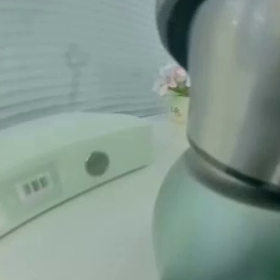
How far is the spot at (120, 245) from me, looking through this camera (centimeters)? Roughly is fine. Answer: Along the camera's viewing axis, the spot at (120, 245) is 15 cm out.
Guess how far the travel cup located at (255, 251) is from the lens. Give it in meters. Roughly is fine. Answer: Relative to the camera, the travel cup located at (255, 251) sits at a depth of 0.04 m.
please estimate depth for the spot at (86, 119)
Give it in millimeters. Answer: The spot at (86, 119) appears at a camera distance of 345 mm.
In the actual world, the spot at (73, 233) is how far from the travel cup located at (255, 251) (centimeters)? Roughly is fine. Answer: The straight-line distance between the spot at (73, 233) and the travel cup located at (255, 251) is 16 cm.
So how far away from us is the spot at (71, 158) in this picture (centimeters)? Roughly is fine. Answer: The spot at (71, 158) is at a depth of 22 cm.
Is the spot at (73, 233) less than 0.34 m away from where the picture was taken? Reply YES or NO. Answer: YES
